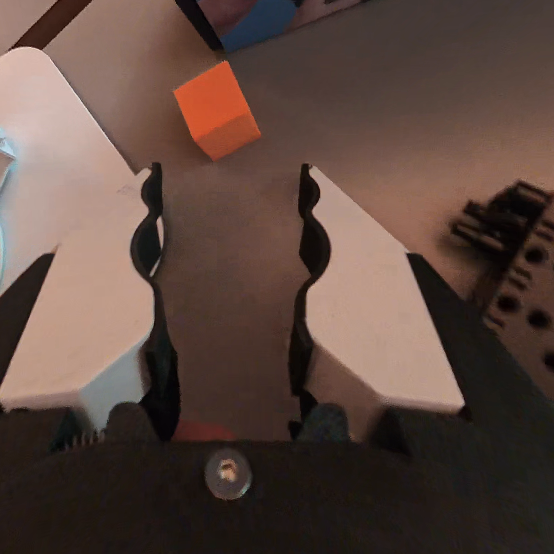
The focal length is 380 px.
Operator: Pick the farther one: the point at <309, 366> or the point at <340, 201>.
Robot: The point at <340, 201>.
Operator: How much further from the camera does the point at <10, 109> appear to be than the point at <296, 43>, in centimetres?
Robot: Approx. 2.4cm.
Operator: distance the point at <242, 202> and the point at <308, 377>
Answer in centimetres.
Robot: Approx. 10.0cm.
